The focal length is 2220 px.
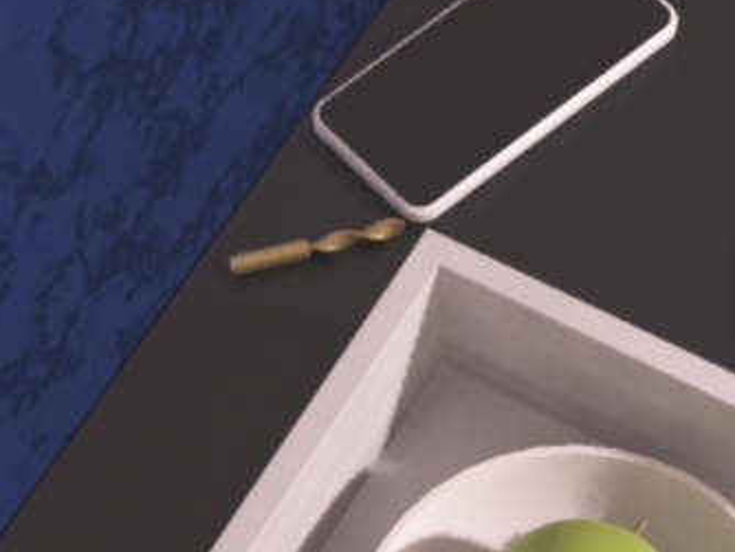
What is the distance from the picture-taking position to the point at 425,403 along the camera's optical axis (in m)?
0.81

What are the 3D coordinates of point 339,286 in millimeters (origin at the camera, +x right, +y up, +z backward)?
(-10, -4, -839)

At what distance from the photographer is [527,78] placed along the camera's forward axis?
874mm

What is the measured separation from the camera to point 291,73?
63.47 inches

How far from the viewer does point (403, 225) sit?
2.770 feet

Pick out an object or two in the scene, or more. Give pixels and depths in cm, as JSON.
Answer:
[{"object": "phone", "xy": [494, 73], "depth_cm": 87.6}]

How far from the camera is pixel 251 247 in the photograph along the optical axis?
84.9cm

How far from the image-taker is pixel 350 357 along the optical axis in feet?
2.42

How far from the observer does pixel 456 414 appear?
80.6 centimetres

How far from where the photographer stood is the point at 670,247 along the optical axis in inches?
33.12
